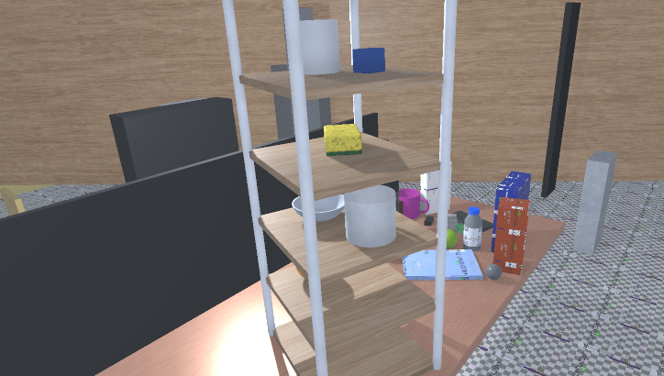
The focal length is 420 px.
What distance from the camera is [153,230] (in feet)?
3.619

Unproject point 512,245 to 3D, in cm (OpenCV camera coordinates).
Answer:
(46.1, 14.6, 104.8)

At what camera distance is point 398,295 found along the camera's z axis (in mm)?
778

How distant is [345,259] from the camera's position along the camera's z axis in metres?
0.651

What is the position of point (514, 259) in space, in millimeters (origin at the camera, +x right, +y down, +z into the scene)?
(470, 183, 1058)

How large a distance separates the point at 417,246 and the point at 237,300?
0.556 meters

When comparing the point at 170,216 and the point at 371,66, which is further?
the point at 170,216

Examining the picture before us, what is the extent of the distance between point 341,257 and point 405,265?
1.680 ft

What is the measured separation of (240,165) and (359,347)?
658 mm

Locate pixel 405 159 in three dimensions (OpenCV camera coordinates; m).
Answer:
(0.120, -0.047, 0.675)

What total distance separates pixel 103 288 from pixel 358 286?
642 mm

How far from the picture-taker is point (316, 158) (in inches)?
27.86

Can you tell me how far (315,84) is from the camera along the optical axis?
0.553m

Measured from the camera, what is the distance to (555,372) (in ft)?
5.632

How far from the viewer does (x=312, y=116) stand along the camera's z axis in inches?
113.98

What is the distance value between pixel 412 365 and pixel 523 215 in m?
0.470

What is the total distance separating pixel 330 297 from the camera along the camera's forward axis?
2.583ft

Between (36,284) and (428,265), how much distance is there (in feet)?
2.995

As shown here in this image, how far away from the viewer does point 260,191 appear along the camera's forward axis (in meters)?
1.339
